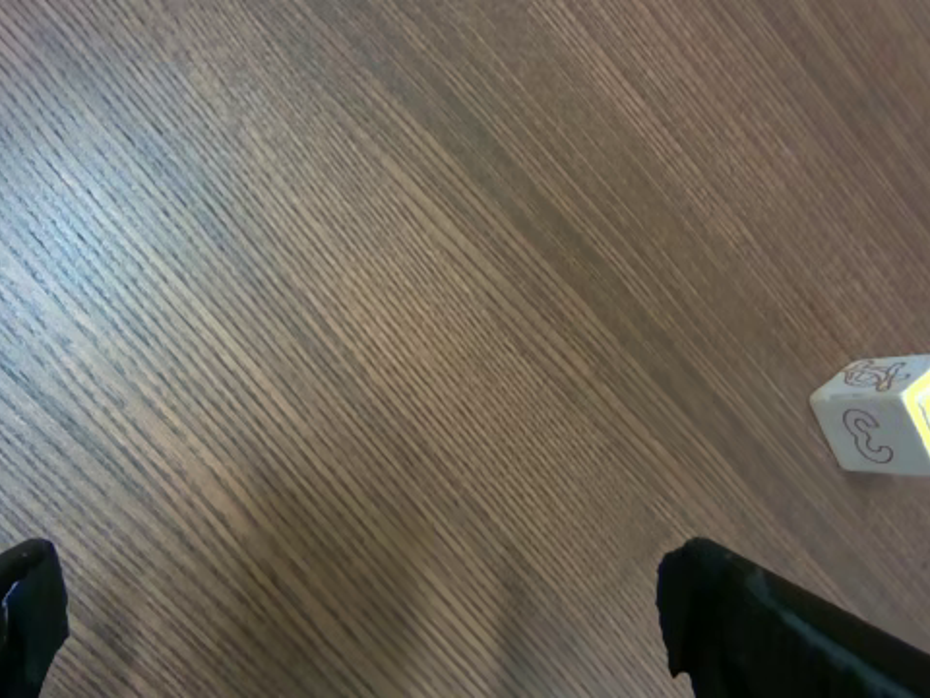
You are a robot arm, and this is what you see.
Question: Operator check: the cube left or right of TCP?
Answer: Right, I think.

Question: How far is the cube in front of your fingers, counting only the gripper's forward direction, in cm?
Answer: Roughly 9.5cm.

